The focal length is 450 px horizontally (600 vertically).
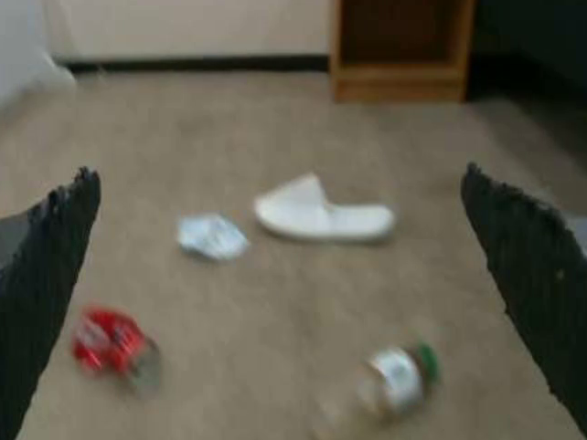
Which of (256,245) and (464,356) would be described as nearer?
(464,356)

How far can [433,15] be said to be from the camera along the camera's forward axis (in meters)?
1.592

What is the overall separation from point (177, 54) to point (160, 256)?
1.065 metres

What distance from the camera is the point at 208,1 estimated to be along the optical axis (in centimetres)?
163.9

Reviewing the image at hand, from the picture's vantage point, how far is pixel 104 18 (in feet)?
5.458

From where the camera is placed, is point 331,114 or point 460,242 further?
point 331,114

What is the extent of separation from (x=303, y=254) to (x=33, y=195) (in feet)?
2.127

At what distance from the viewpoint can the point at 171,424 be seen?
0.556 m

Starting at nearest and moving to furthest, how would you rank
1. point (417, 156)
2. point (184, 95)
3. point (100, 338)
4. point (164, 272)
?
1. point (100, 338)
2. point (164, 272)
3. point (417, 156)
4. point (184, 95)

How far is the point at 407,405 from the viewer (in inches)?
22.42

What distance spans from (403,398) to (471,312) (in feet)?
0.736

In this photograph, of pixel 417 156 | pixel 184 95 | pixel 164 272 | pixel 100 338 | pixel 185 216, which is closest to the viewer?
pixel 100 338

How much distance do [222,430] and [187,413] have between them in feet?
0.166

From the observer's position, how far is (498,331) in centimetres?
69.3

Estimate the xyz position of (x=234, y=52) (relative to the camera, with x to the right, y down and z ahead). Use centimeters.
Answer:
(-23.1, -49.1, 170.3)

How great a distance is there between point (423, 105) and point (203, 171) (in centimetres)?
72.9

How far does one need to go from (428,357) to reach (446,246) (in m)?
0.303

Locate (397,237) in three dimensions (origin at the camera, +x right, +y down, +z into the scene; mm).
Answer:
(193, 24, 873)

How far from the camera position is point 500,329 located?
696 millimetres

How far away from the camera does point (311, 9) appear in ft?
5.409

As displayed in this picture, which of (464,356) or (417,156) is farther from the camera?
(417,156)

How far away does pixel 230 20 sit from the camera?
5.454 ft

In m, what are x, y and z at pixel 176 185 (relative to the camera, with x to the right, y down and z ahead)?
(-0.277, -0.061, 1.026)
